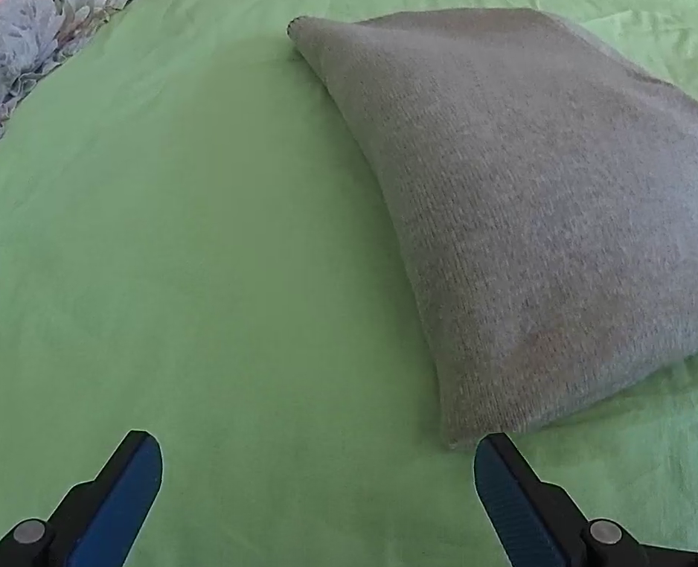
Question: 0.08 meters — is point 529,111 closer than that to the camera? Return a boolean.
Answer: False

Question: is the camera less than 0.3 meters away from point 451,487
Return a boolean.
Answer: True

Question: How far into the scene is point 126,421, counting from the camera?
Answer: 0.164 meters

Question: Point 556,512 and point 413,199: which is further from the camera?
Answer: Point 413,199

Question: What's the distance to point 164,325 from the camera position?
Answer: 0.191 meters

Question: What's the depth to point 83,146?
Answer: 0.292 meters

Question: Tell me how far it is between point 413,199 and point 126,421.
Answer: 0.143 meters

